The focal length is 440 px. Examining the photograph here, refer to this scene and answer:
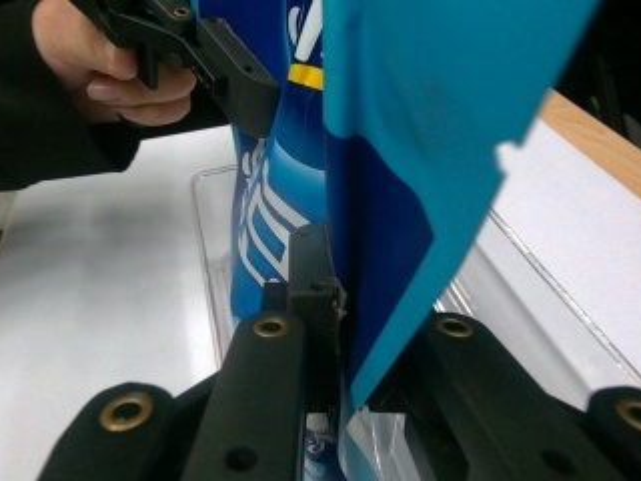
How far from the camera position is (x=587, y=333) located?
0.890ft

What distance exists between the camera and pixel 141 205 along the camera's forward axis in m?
0.367

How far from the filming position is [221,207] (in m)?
0.360

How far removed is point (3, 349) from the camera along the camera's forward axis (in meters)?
0.273

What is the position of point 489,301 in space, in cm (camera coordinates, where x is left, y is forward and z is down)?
(-10.9, 28.9, 4.0)

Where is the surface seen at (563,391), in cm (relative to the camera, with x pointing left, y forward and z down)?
(-13.3, 24.5, 8.3)

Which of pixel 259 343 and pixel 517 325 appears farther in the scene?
pixel 517 325

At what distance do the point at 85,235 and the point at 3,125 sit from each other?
0.134 m

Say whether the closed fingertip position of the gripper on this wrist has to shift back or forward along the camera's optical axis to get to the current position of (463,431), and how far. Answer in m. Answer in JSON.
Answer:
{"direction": "back", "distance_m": 0.055}

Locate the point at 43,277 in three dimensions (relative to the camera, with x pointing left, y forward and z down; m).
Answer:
(0.210, 0.315, 0.028)

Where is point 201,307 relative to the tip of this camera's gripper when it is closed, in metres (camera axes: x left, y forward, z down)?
(0.083, 0.178, 0.037)

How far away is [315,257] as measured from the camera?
9.1 cm

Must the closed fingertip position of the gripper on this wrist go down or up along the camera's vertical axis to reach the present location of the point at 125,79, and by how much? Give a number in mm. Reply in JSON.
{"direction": "up", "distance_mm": 84}

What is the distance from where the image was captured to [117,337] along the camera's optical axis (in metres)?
0.276

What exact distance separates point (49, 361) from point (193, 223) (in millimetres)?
142

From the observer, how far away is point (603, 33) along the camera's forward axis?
4.104 ft

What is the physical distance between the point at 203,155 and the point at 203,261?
0.137 metres

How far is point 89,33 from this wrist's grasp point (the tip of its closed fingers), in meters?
0.162

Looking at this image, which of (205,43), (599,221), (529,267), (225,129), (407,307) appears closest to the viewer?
(407,307)

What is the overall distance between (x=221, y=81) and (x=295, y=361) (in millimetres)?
112

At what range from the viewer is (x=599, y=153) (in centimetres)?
41.9

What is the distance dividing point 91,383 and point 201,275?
0.323 feet

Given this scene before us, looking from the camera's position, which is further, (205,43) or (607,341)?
(607,341)

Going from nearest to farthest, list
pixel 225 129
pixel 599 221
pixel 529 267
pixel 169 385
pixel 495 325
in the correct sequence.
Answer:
pixel 169 385
pixel 495 325
pixel 529 267
pixel 599 221
pixel 225 129

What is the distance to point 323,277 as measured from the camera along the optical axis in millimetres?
84

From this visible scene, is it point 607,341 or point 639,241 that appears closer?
point 607,341

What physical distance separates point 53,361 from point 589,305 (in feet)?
1.126
